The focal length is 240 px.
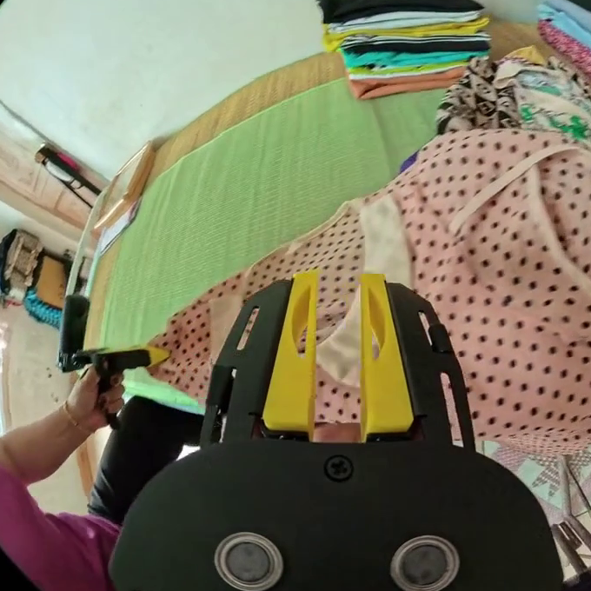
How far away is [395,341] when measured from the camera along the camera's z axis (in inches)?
3.09

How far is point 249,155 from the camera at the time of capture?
0.571 meters

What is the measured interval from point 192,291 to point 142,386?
0.259 metres

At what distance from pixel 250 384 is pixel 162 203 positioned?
2.897ft

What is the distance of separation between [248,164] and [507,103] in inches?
22.74

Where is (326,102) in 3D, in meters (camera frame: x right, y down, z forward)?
(0.060, -0.483, 0.493)

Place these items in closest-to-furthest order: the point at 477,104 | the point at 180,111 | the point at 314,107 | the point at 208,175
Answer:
1. the point at 477,104
2. the point at 314,107
3. the point at 208,175
4. the point at 180,111

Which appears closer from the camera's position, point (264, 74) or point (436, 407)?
point (436, 407)

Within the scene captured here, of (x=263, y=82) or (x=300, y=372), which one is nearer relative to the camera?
(x=300, y=372)

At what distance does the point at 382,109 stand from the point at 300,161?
8.58 inches

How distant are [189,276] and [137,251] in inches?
14.85

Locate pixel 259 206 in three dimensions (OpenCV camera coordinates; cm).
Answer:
(-8.0, -18.5, 49.1)

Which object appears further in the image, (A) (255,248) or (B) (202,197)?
(B) (202,197)

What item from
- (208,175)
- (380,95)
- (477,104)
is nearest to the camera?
(477,104)

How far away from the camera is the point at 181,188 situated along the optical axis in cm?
70.8

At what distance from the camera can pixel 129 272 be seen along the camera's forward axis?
741 mm

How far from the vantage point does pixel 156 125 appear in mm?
887

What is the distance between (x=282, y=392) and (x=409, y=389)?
3.8 centimetres

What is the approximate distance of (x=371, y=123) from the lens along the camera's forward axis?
40.7cm

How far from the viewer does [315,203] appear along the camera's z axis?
417mm

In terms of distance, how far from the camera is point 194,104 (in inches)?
32.05

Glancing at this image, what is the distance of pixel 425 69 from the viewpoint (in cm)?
32.9

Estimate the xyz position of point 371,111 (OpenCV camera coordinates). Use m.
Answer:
(0.151, -0.399, 0.416)
